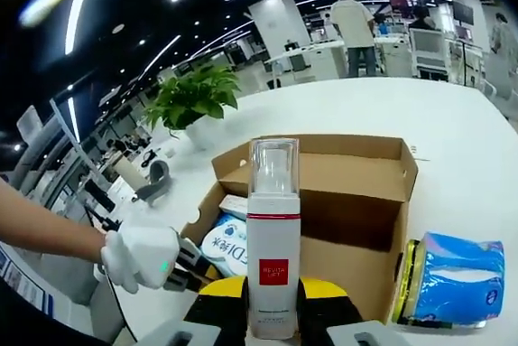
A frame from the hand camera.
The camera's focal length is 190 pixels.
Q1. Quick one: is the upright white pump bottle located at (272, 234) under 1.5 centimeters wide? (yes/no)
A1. no

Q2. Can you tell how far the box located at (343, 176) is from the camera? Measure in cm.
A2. Measured from the camera, the box located at (343, 176) is 25.1 centimeters away.

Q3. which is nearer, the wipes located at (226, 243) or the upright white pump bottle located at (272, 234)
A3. Depth-wise, of the wipes located at (226, 243) and the upright white pump bottle located at (272, 234), the nearer is the upright white pump bottle.

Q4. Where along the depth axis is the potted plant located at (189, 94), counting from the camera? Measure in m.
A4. The camera sees the potted plant located at (189, 94) at a depth of 0.542 meters.

